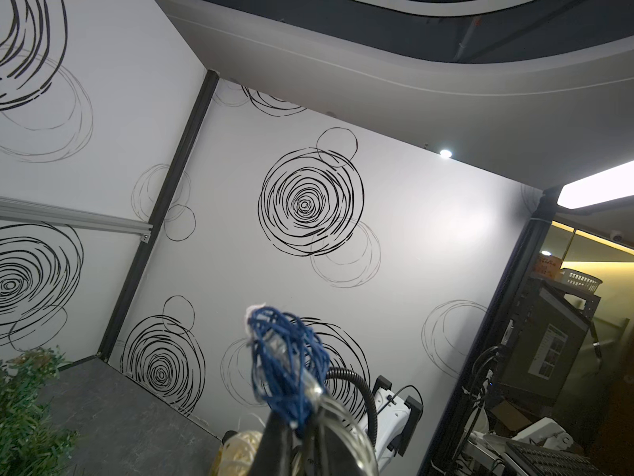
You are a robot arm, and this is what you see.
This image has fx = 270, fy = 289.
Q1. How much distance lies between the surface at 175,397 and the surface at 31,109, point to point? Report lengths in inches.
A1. 31.1 in

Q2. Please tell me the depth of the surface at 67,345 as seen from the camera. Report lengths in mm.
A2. 727 mm

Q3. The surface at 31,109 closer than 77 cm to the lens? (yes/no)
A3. Yes

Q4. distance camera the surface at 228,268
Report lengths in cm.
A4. 82.4 cm

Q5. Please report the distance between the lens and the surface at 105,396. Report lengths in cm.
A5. 68.4 cm

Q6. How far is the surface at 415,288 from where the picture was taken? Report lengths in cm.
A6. 74.4 cm

